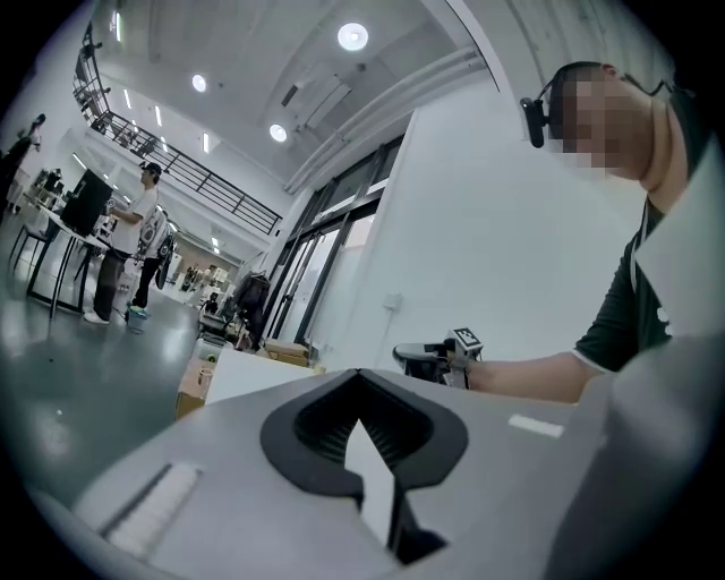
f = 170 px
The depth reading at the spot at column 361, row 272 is 117 cm.
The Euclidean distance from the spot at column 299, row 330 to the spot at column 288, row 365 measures 115 cm.
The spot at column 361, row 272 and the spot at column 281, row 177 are 616 cm apart.
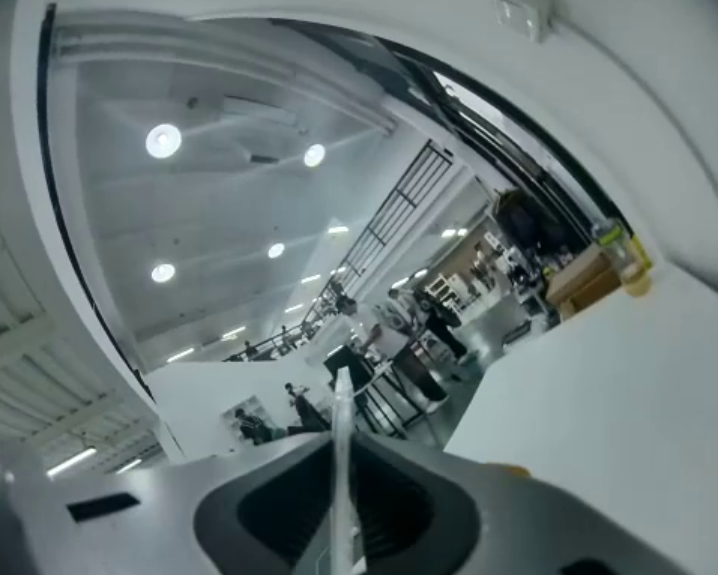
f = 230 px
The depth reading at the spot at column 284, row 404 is 509 cm.
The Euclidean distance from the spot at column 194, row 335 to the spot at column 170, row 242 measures 452 cm.
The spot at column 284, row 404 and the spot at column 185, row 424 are 243 cm apart.
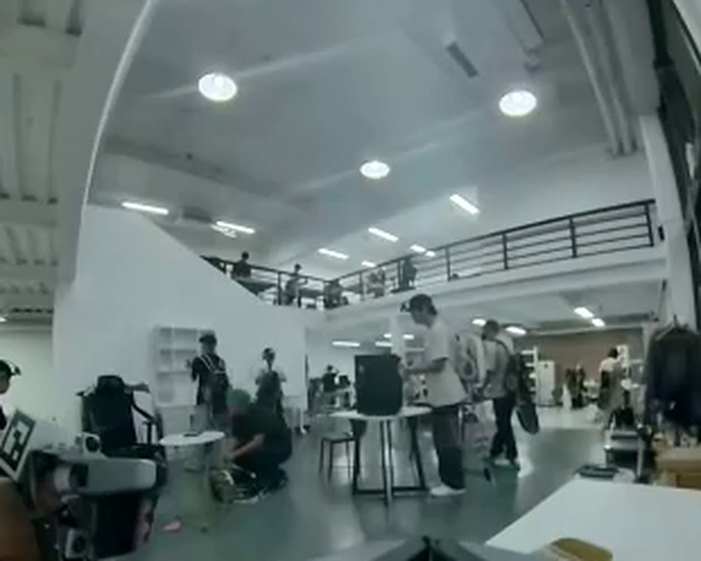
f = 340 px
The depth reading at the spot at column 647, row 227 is 427 cm.
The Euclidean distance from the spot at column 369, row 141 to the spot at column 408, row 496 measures 594 cm.
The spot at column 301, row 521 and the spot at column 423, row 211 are 690 cm apart.
